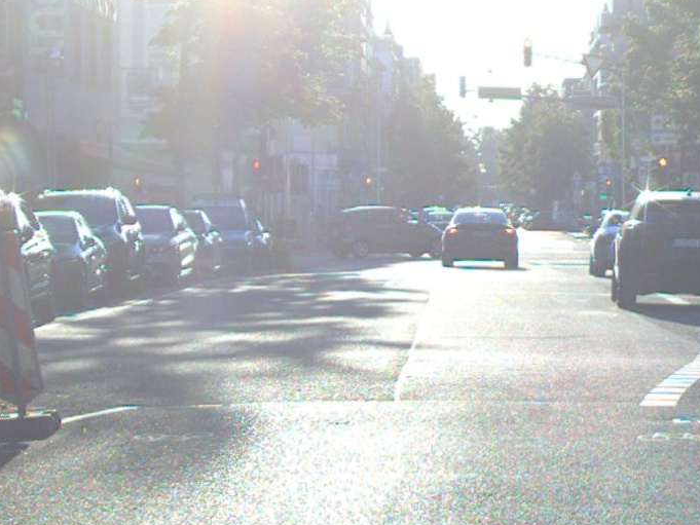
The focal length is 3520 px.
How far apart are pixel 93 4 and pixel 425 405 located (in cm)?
5382

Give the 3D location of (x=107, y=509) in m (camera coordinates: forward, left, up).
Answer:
(17.12, 1.17, -1.18)

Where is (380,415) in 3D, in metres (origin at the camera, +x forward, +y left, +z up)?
(22.84, -0.20, -0.99)

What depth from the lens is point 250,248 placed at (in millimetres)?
80175

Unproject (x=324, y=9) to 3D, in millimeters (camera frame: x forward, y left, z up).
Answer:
(77429, 554, 5507)

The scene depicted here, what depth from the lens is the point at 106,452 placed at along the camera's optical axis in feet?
67.4

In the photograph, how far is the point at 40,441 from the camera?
21.8 m

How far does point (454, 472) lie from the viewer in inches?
733

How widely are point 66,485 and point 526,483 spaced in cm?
240

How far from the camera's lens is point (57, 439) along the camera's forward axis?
21642 mm

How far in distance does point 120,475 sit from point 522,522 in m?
3.66

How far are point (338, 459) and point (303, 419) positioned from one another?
3456 millimetres

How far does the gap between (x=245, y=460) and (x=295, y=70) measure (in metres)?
56.6

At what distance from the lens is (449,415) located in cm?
2297

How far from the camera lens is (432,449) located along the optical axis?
20.1 meters

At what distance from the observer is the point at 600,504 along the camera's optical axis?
16729 mm

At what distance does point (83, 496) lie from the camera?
57.5ft
